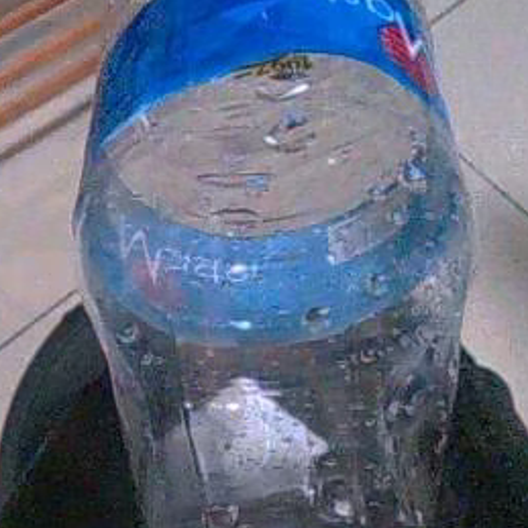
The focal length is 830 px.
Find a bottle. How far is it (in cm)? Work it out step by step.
Pixel: (272, 308)
Edges: (109, 354), (458, 352)
Size in pixels = √((458 - 109)² + (354 - 352)²) = 349 px
Actual size ≈ 3.1 cm
Depth = focal length × actual size / size in pixels = 830 × 3.1 / 349 = 7.4 cm
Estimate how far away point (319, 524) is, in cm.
6.6
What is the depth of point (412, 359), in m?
0.07
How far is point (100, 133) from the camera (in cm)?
8.5
